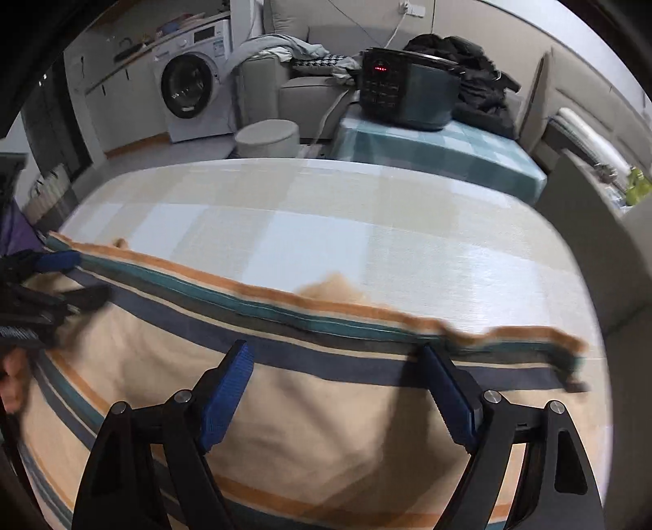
the spot at 427,206 further from lens than the sofa seen at 309,93
Return a boolean.
Answer: False
How much extra depth does the checked table seen at 326,228 have over the spot at 462,465 in inches? Just the number.
Answer: 4.2
Distance of the beige cloth seen at 326,412 from the lens in inches? Just the number.
Answer: 4.0
Can you tell me whether the spot at 274,119 or the spot at 208,312 is closer to the camera?
Answer: spot at 208,312
What's the distance to the spot at 296,190 from the camera position in inches? Just the number.
Answer: 8.6
Estimate how far the beige cloth seen at 326,412 lies from the sofa seen at 309,93 in the physical scene. [inches] Just the number.
Answer: 52.5
